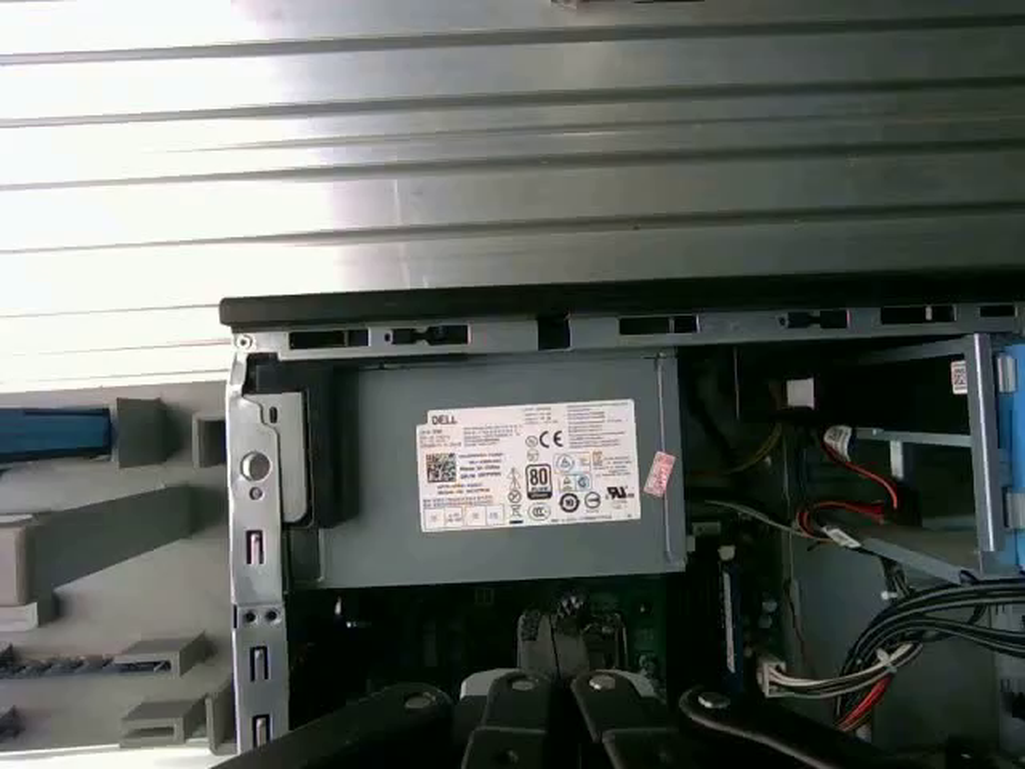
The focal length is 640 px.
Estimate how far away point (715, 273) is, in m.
0.380
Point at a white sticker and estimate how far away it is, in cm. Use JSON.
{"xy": [514, 463], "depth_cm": 22.1}
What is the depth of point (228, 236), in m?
0.377
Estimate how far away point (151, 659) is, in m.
0.342
